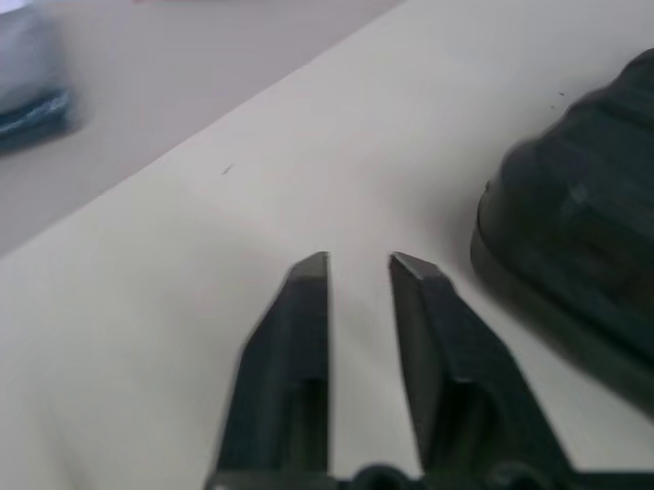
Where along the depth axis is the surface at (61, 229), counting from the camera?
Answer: 7.4 inches
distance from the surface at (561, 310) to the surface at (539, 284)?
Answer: 0.4 inches
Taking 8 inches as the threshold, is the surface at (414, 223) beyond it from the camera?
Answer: Nope
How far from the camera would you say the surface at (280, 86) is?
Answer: 9.3 inches
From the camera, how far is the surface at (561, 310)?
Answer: 5.4 inches
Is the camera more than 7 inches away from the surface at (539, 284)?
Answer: Nope
